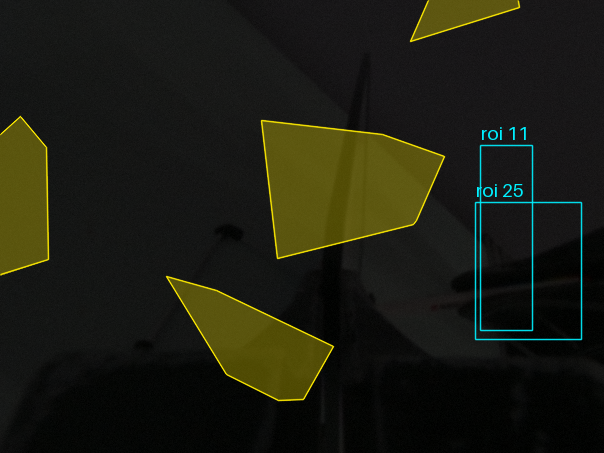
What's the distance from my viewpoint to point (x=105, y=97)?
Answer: About 0.384m.
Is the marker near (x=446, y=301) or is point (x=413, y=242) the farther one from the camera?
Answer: It's point (x=413, y=242).
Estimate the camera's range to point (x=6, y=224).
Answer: It's about 0.259m away.
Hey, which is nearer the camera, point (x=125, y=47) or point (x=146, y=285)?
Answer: The nearer one is point (x=146, y=285).
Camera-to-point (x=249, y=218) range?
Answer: It's 0.400m away.
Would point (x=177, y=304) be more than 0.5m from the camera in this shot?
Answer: No
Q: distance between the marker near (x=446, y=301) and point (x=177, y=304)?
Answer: The distance is about 0.184m.
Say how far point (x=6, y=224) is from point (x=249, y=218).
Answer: Estimated: 0.189m.
